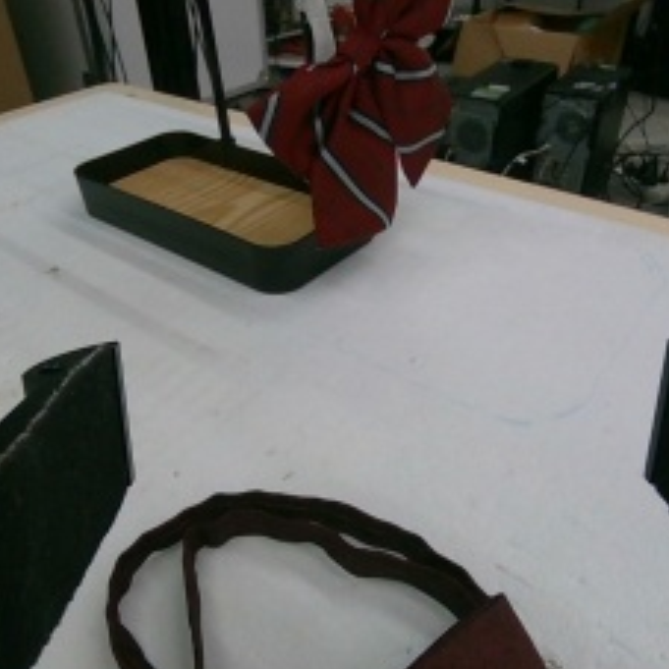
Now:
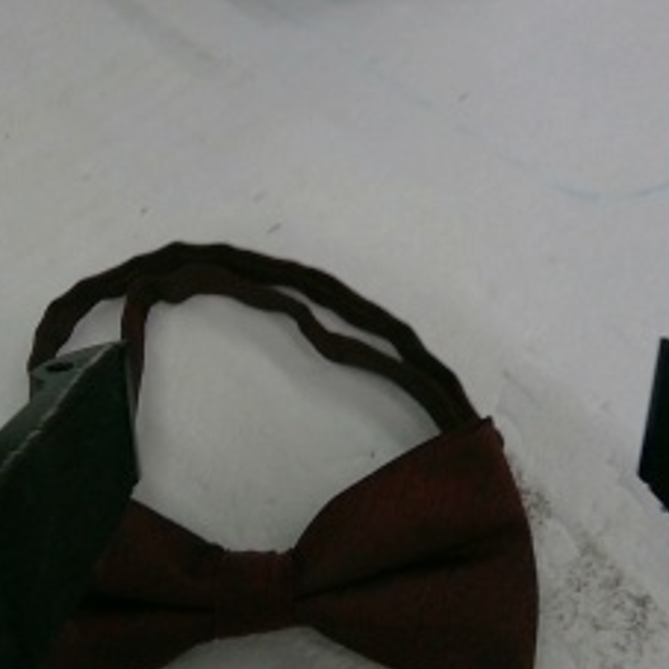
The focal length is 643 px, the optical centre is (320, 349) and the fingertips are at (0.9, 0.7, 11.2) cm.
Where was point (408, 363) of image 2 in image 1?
[423, 565]
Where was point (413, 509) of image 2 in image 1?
out of view
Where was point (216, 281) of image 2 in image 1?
[254, 522]
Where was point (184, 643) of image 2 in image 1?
out of view
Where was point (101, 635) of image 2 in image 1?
out of view
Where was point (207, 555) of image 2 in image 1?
out of view
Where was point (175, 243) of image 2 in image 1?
[216, 494]
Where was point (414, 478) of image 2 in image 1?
[458, 649]
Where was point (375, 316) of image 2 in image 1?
[387, 533]
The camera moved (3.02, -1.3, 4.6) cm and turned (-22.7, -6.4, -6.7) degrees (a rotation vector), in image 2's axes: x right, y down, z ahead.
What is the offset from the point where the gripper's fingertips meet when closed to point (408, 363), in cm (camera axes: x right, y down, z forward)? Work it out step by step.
Same point in image 1: (423, 565)
Lens distortion: small
Without the rotation = (423, 565) rotated by (22.7, 6.4, 6.7) degrees = (481, 319)
Parallax in x = 481 − 408 = 73 px
Pixels from centre = 481 − 320 = 161 px
Depth = (focal length × move right − pixels from centre × move ahead) ÷ parallax = (643 × 3.02 − 161 × 4.6) ÷ 73 = (1941.86 − 740.6) ÷ 73 = 1201.26 ÷ 73 = 16.5 cm
Right of the camera = (x − centre x) × depth ÷ focal length = (408 − 320) × 16.5 ÷ 643 = 2.3 cm
Down from the camera = (y − centre y) × depth ÷ focal length = (363 − 349) × 16.5 ÷ 643 = 0.4 cm
Offset = (right, down, depth) − fingertips = (2.3, 0.4, 16.5) − (0.9, 0.7, 11.2) = (1.4, -0.3, 5.3) cm
Between the fingers? no
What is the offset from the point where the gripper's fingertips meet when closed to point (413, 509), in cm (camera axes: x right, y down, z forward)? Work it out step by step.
Same point in image 1: out of view, so can't triangulate
Estimated depth ≈ 13.3 cm
Right of the camera = (x − centre x) × depth ÷ focal length = (413 − 320) × 13.3 ÷ 643 = 1.9 cm
Down from the camera = (y − centre y) × depth ÷ focal length = (509 − 349) × 13.3 ÷ 643 = 3.3 cm
Offset = (right, down, depth) − fingertips = (1.9, 3.3, 13.3) − (0.9, 0.7, 11.2) = (1.0, 2.6, 2.1) cm
Between the fingers? no
